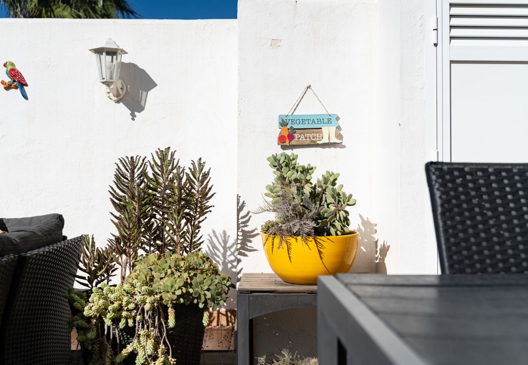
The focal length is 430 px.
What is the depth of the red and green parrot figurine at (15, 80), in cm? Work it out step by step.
Opposite edges: (3, 65), (28, 98)
True size ≈ 26.7 cm
Apparent size = sqrt((28 - 3)^2 + (98 - 65)^2) = 41 px
Distance = focal length * true size / apparent size = 430 * 26.7 / 41 = 280.0 cm
